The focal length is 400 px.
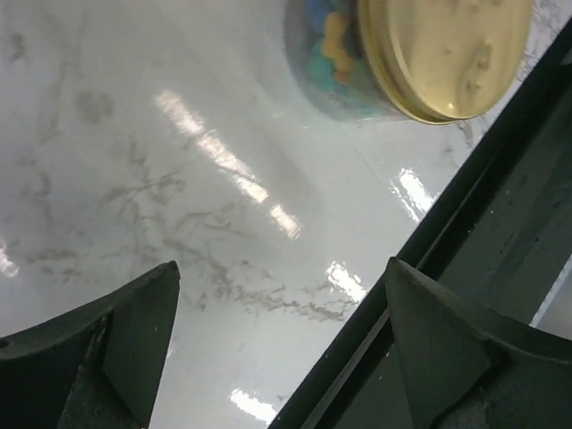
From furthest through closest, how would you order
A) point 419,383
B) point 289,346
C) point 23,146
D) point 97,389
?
1. point 289,346
2. point 23,146
3. point 419,383
4. point 97,389

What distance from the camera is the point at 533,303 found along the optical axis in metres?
0.314

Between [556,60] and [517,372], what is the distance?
32.0cm

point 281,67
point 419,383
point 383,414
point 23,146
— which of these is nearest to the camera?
point 419,383

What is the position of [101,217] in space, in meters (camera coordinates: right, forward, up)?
(-0.074, 0.158, -0.001)

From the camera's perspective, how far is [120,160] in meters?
0.159

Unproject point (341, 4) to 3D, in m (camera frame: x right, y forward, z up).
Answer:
(0.021, 0.153, 0.080)

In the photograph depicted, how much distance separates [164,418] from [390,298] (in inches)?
4.78

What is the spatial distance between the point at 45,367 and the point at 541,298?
35.5cm

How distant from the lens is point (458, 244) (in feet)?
0.875

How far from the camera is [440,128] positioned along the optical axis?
243 mm

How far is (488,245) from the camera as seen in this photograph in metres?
0.278

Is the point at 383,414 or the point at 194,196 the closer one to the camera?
the point at 194,196

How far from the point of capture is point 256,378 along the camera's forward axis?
0.204 meters

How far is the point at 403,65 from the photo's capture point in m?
0.136

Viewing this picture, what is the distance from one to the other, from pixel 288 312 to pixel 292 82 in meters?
0.115

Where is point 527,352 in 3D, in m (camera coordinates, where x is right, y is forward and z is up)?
(0.042, 0.068, -0.024)

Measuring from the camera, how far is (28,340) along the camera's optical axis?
78 mm

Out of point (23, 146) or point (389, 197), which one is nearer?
point (23, 146)

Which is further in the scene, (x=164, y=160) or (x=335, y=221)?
(x=335, y=221)

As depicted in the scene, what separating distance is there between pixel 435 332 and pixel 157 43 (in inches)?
5.73

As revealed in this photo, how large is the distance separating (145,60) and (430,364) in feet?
0.485

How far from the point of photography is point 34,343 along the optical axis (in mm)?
75
